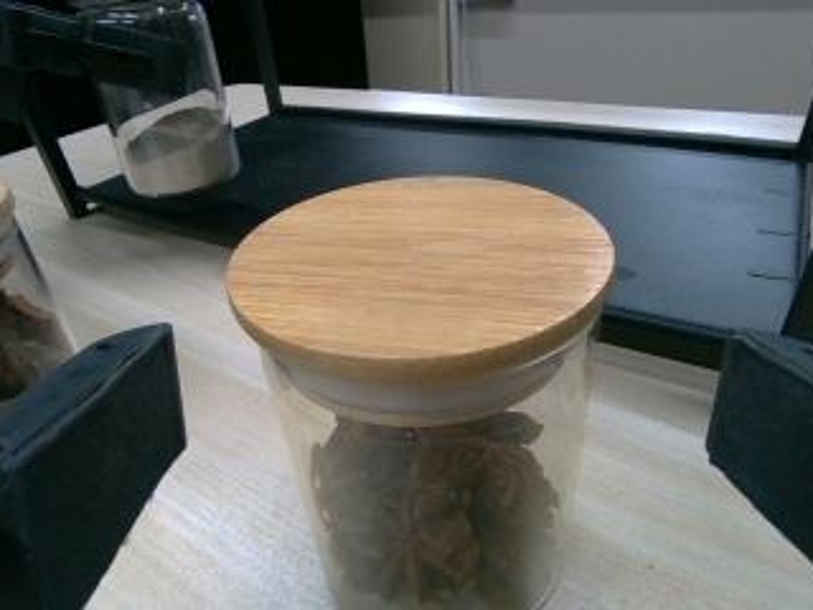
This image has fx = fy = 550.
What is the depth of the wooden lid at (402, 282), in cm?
9.0
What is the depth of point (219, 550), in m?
0.147
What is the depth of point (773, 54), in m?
1.211
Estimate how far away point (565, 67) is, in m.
1.475
